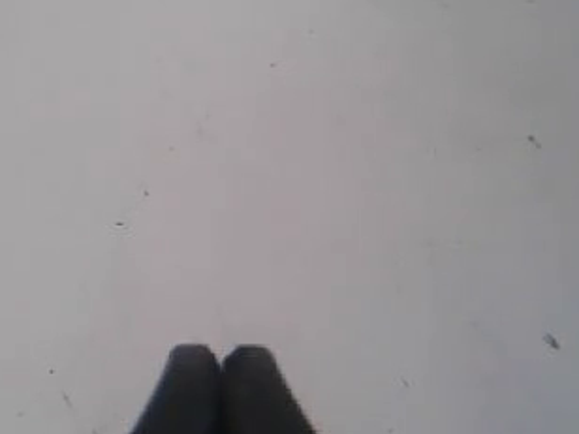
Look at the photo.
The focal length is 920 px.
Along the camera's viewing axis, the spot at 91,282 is 33 cm out.
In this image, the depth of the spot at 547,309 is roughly 29 cm.
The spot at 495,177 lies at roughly 33 cm from the camera.
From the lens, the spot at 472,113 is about 35 cm away.
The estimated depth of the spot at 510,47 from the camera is 38 cm.
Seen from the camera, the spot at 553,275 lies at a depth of 29 cm.
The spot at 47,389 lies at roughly 30 cm from the camera.
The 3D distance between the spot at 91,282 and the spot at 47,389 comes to 5 cm.
